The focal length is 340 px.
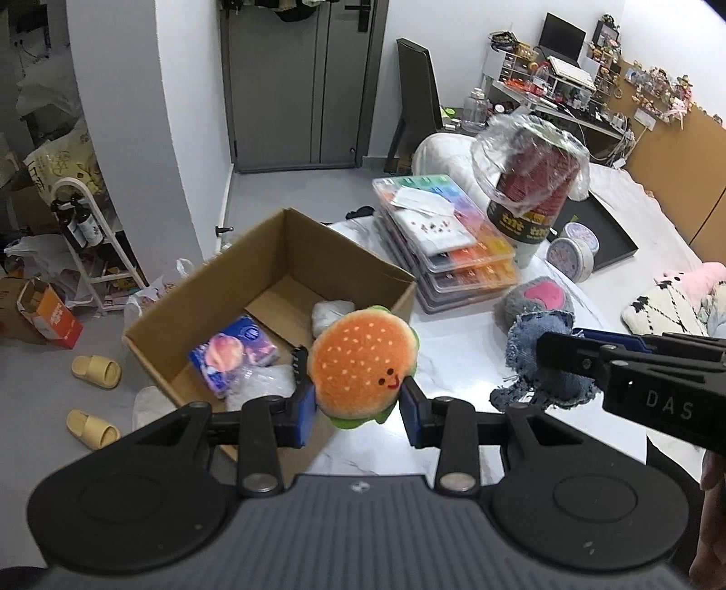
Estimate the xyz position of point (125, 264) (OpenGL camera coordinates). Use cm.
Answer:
(-79.6, 13.1, -94.8)

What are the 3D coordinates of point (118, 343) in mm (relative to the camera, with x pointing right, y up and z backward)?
(-907, -153, -1035)

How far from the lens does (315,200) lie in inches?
65.52

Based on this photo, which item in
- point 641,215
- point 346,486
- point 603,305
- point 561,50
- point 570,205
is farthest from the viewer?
point 561,50

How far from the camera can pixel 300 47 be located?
1281mm

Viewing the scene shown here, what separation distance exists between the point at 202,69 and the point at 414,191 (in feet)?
3.530

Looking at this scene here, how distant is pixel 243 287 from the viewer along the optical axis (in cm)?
33.2

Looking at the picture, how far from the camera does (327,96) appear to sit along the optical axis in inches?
60.24

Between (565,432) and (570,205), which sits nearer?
(565,432)

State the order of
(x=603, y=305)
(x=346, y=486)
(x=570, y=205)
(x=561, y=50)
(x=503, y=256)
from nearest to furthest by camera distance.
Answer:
(x=346, y=486), (x=503, y=256), (x=603, y=305), (x=570, y=205), (x=561, y=50)

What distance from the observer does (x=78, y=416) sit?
31.12 inches

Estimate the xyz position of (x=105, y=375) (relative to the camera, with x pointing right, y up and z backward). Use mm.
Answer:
(-876, -249, -907)

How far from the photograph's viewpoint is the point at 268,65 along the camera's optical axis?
132.0cm

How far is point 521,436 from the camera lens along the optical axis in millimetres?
76

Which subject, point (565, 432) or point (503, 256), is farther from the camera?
point (503, 256)

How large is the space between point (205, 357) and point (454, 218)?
12.83 inches

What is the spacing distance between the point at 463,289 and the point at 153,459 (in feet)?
1.169

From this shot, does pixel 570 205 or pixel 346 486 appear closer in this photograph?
pixel 346 486

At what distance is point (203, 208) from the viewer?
1.099m

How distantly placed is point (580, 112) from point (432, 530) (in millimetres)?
2182

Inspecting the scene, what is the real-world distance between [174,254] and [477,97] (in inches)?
58.23

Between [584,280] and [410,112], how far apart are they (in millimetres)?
1205

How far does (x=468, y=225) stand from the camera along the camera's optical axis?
41.0cm
